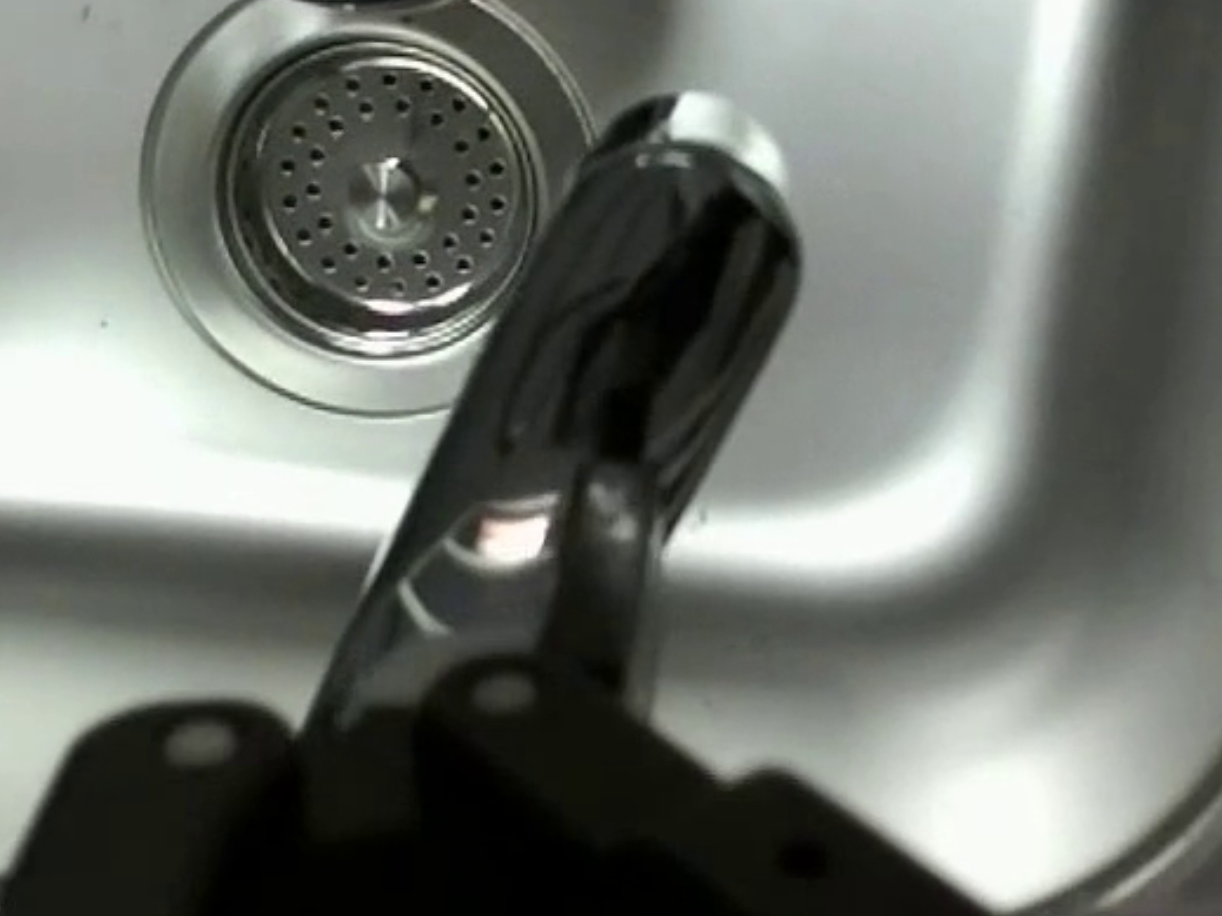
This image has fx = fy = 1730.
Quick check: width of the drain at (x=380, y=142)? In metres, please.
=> 0.083
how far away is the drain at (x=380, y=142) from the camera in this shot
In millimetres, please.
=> 466
